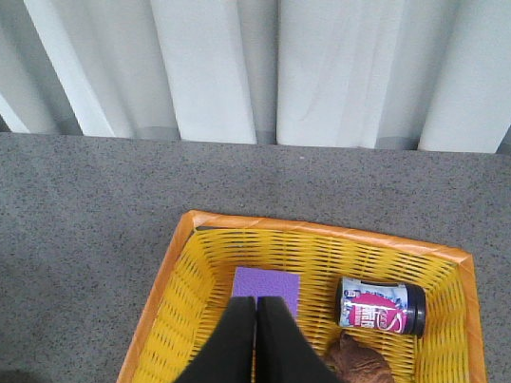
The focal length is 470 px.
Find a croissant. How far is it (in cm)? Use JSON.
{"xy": [360, 366], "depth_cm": 41.5}
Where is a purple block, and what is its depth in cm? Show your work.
Pixel: (255, 282)
Edges: (234, 285), (299, 296)
Size in the image = √((299 - 234)² + (296 - 285)²) = 66 px
Real size ≈ 5.9 cm
Depth = focal length · real size / size in the image = 470 · 5.9 / 66 = 42.0 cm
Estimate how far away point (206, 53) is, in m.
0.501
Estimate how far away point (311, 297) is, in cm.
48.0
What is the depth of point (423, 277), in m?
0.460
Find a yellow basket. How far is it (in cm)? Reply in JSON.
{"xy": [439, 368], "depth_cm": 41.3}
